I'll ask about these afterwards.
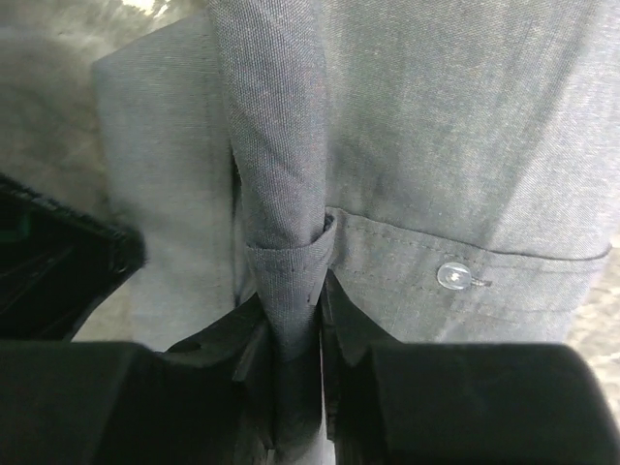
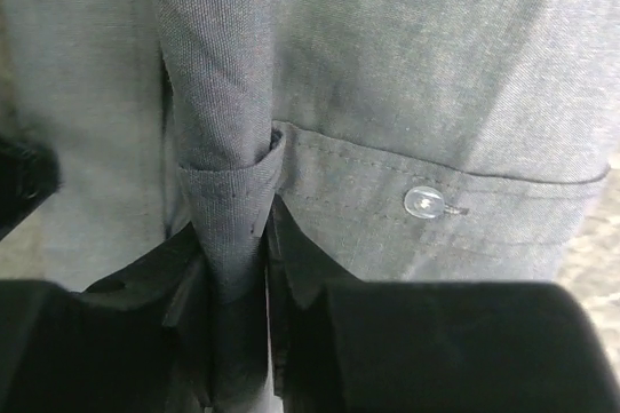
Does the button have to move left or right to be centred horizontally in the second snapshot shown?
Left.
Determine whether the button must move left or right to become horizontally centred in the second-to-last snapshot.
Left.
